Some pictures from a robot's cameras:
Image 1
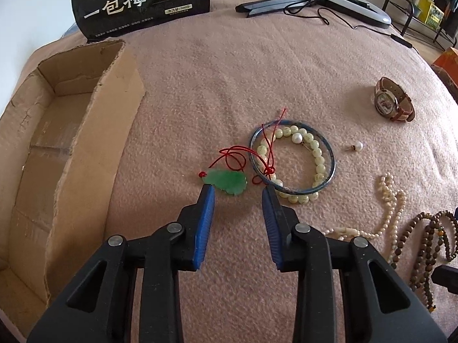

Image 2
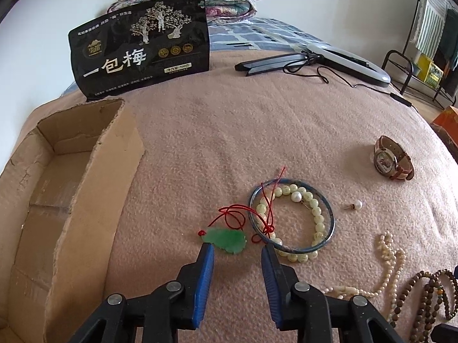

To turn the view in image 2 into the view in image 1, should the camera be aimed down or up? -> Down.
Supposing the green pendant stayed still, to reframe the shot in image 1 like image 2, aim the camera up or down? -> Up.
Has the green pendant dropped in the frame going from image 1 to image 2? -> Yes.
